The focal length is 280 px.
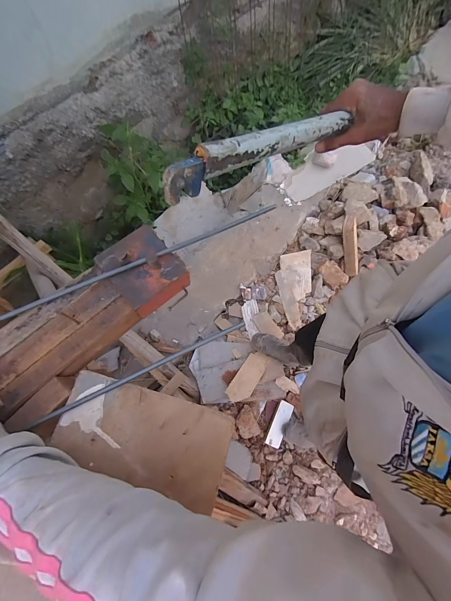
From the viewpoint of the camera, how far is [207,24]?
55.59 inches

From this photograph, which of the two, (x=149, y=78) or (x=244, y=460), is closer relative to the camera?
(x=244, y=460)

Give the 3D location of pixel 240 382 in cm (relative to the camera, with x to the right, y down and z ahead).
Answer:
(6.9, 36.8, 126.7)

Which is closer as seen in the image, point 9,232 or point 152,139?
point 9,232

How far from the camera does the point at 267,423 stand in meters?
1.28

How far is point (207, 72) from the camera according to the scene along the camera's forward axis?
155.2cm

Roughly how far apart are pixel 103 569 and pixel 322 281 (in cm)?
140.1

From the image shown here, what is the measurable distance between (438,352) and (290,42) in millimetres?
2470

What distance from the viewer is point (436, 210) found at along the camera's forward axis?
4.992 ft

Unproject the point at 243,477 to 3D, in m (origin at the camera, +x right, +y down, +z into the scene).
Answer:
(0.076, 0.731, 1.164)

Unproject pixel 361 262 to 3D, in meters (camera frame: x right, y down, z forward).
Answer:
(0.702, -0.193, 1.449)

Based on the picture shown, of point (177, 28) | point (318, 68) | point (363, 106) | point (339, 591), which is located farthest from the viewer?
point (318, 68)

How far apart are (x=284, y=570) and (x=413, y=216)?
1.75m

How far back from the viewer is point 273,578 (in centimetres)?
15.3

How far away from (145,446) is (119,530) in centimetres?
12.6

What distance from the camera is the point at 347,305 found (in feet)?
1.54

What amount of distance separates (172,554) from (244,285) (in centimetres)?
128.4

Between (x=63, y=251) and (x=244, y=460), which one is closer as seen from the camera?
(x=244, y=460)

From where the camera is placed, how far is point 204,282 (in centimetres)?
140.2

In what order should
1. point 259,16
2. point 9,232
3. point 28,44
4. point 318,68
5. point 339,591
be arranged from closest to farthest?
1. point 339,591
2. point 9,232
3. point 28,44
4. point 259,16
5. point 318,68

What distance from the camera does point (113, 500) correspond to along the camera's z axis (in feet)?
0.76

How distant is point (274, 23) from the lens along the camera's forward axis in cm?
171.8

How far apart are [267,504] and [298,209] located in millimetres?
1403
